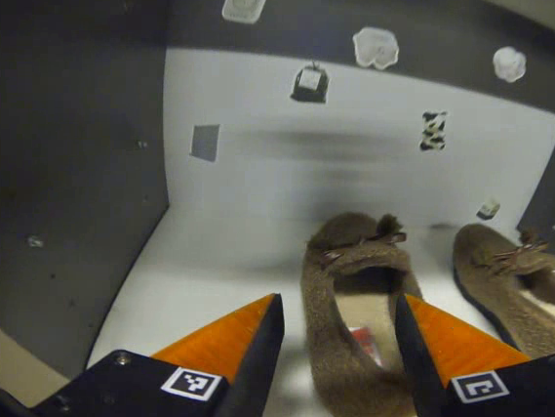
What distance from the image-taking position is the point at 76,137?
169 mm

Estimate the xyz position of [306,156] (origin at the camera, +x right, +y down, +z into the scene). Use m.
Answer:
(0.031, -0.063, 0.332)

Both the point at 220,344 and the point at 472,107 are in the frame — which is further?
the point at 472,107

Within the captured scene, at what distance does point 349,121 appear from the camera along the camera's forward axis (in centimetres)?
30.4

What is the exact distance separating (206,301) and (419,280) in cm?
21.0

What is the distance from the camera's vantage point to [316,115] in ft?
0.991

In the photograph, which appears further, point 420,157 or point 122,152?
point 420,157

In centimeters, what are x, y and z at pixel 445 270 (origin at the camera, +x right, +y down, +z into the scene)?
(18.1, 8.3, 30.5)

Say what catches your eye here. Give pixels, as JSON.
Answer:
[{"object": "shoe cabinet", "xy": [43, 105]}]

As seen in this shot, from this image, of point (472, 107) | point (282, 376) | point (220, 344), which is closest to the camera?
point (220, 344)

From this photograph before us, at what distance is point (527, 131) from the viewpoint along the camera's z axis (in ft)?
0.936

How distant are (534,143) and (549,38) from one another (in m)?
0.161

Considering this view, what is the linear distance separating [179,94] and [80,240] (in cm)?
19.4

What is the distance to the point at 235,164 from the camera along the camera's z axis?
34.3 centimetres

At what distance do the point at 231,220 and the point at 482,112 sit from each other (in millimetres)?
325

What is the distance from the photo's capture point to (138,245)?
11.51 inches

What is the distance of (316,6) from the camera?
232 millimetres

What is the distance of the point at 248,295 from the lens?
0.877 feet
